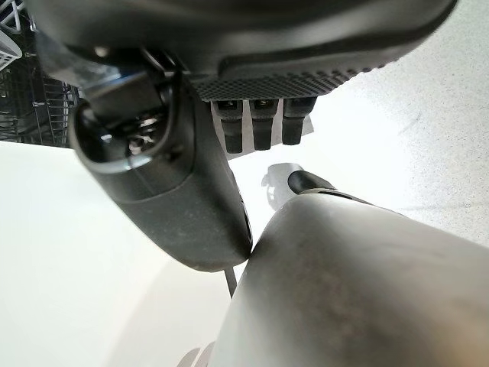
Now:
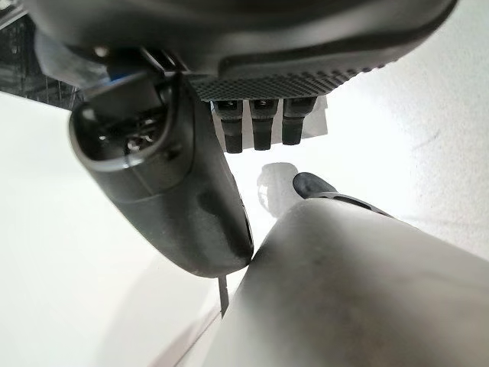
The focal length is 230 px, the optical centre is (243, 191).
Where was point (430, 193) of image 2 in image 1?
[422, 173]
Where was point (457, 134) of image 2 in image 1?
[438, 114]
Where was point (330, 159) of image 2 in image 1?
[320, 155]
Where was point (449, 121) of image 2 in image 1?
[428, 102]
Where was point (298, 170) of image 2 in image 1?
[294, 169]
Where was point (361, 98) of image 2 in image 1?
[341, 93]
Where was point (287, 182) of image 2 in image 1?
[285, 181]
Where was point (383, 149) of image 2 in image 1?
[370, 138]
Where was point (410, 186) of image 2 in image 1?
[402, 170]
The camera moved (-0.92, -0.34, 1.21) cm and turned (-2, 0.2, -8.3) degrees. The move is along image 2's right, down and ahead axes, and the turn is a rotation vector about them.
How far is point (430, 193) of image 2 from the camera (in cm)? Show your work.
Same point in image 1: (422, 173)
Lens distortion: small
With the camera's turn undone = (422, 173) rotated by (2, -0.2, 8.3) degrees = (422, 191)
Disparity in x = 422 - 430 = -8 px, too small to triangulate
Depth by eye ≈ 53.7 cm
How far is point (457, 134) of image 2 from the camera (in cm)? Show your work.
Same point in image 1: (438, 114)
Lens distortion: small
With the camera's turn undone = (438, 114) rotated by (2, -0.2, 8.3) degrees = (448, 135)
Disparity in x = 448 - 457 = -9 px, too small to triangulate
Depth by eye ≈ 52.9 cm
